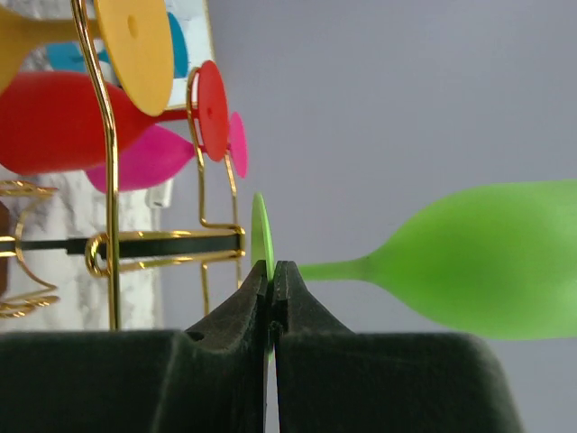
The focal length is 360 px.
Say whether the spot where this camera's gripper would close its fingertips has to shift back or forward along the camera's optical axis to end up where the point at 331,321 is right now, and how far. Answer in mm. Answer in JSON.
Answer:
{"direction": "back", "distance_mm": 68}

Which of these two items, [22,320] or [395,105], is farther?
[395,105]

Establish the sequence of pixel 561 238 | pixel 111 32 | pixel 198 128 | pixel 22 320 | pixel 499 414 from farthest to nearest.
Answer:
pixel 22 320, pixel 198 128, pixel 561 238, pixel 111 32, pixel 499 414

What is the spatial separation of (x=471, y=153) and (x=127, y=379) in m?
0.80

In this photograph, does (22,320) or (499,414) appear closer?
(499,414)

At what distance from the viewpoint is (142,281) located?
68.6cm

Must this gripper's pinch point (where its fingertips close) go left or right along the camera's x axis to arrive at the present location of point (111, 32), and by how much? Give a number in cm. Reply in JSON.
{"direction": "left", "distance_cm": 5.8}

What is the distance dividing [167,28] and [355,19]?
69.3cm

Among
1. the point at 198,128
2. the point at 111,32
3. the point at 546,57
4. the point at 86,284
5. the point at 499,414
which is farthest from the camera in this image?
the point at 546,57

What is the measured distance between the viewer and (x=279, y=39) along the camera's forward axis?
0.78 metres

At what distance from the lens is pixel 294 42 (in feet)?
2.54

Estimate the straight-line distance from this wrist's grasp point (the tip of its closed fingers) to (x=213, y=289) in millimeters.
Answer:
644

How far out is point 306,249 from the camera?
745mm

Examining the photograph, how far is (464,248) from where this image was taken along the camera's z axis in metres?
0.16

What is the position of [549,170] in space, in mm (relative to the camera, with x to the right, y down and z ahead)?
(519, -95, 702)

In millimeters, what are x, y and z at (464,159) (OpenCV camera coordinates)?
(357, -121, 722)

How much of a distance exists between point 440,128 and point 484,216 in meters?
0.64

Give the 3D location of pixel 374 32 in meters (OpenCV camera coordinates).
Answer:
(0.181, -0.399, 0.755)

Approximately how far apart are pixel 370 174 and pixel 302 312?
684 mm

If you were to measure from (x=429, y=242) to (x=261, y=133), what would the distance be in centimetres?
64.7

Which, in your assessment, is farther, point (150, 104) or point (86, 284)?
point (86, 284)

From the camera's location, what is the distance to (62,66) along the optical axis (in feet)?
1.61

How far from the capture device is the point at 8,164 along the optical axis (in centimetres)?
27.3

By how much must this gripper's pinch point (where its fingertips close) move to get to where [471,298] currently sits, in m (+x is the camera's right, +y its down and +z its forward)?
(0.087, 0.017, 0.007)

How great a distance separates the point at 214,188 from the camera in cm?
77.2

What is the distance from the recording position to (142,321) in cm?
67.7

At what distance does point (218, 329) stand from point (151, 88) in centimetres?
13.1
